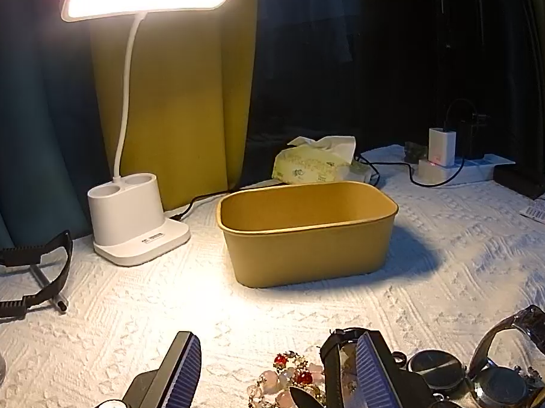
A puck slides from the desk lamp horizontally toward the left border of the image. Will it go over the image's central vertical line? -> no
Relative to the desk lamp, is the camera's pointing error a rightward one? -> yes
